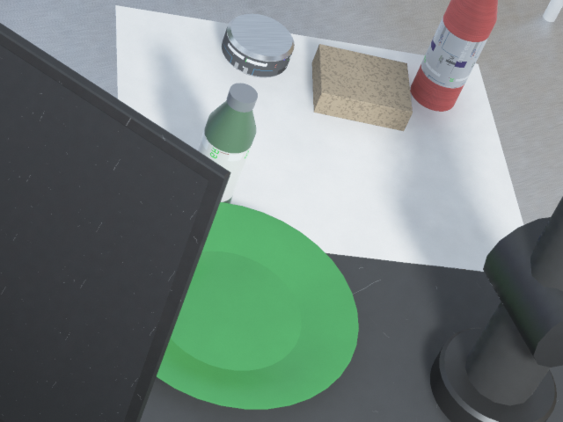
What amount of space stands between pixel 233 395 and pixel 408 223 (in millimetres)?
357

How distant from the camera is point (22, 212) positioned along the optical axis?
96.1 centimetres

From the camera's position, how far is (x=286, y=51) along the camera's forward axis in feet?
5.558

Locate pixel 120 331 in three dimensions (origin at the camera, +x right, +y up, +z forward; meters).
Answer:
(-0.111, -0.084, 0.976)

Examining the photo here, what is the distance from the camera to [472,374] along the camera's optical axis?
141.1 centimetres

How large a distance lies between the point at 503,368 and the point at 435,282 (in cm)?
19.5

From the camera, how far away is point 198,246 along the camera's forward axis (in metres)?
0.890

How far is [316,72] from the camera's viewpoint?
1.713 metres

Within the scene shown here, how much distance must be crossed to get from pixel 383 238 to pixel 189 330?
28.2 centimetres

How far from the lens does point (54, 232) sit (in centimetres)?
95.6

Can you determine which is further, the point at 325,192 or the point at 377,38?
the point at 377,38

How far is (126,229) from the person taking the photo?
0.916m

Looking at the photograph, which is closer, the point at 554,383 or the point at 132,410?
the point at 132,410

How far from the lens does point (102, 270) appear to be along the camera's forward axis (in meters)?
0.951

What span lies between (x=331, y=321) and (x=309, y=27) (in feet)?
4.732

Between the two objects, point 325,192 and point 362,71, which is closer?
point 325,192

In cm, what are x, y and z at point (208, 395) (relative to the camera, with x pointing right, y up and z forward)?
(-7.0, -17.4, 133.3)
